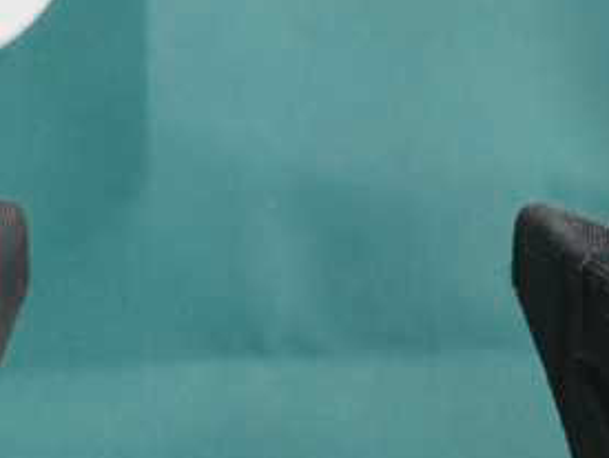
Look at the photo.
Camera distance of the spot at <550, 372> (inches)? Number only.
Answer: 6.1
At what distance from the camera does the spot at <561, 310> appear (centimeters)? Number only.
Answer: 14.9
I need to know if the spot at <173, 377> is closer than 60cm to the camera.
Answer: Yes
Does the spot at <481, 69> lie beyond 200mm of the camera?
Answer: Yes
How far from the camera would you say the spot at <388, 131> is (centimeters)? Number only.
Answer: 32.0
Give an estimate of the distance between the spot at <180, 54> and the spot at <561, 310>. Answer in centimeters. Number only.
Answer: 19.5
